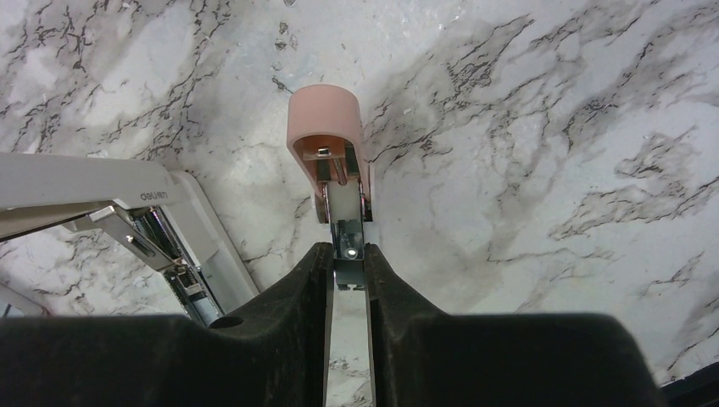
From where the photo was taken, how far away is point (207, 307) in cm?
17.1

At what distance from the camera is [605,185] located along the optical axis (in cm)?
17.1

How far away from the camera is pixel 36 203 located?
0.328ft

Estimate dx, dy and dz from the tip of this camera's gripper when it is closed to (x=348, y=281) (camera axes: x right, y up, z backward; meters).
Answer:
(0.000, -0.013, -0.006)

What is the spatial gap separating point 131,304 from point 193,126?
0.360 ft

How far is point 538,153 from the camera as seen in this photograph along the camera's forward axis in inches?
6.61

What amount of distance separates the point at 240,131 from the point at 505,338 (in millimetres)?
163

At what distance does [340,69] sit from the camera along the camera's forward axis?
0.162m

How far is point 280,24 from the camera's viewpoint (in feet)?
0.517

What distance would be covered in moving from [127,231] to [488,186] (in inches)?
6.14

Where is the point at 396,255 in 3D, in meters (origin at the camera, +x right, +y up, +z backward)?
(0.018, -0.025, -0.187)

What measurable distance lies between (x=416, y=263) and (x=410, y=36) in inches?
4.19

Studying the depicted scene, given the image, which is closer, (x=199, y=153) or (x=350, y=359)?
(x=199, y=153)

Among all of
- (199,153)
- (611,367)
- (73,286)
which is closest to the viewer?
(611,367)

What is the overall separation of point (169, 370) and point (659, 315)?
0.777 ft

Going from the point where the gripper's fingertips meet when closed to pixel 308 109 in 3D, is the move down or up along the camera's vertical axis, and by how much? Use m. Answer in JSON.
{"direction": "up", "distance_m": 0.045}

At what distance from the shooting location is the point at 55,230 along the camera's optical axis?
0.636 ft

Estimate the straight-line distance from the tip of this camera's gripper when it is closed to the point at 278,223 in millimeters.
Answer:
52

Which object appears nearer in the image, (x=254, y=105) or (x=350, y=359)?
(x=254, y=105)

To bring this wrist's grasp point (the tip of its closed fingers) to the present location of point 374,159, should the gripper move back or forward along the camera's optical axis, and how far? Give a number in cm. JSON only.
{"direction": "forward", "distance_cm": 2.4}

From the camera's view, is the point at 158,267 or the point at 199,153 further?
the point at 199,153

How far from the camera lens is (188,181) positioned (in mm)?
172

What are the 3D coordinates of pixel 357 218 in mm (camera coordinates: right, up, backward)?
(-2, -5, -142)

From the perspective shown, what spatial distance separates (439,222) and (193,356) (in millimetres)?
154

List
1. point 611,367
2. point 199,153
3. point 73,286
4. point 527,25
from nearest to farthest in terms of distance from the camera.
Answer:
1. point 611,367
2. point 527,25
3. point 199,153
4. point 73,286

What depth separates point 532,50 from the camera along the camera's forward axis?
156 millimetres

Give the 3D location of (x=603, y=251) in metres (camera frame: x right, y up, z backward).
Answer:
(0.120, -0.023, -0.181)
